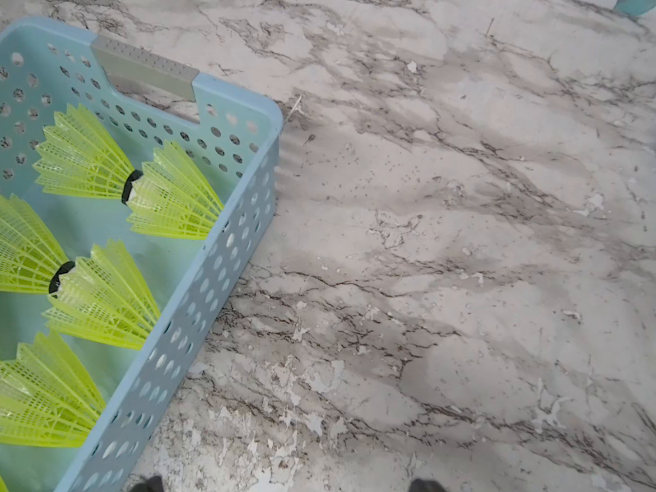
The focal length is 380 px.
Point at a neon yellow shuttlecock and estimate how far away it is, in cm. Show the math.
Location: (176, 207)
Edge pixels: (155, 234), (195, 164)
Span in pixels = sqrt((195 - 155)^2 + (234 - 164)^2) = 81 px
Physical span ≈ 5.1 cm
Distance from the camera = focal length * physical span / span in pixels = 380 * 5.1 / 81 = 23.9 cm
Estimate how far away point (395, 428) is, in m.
0.229
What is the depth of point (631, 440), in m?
0.220
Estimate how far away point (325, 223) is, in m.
0.282
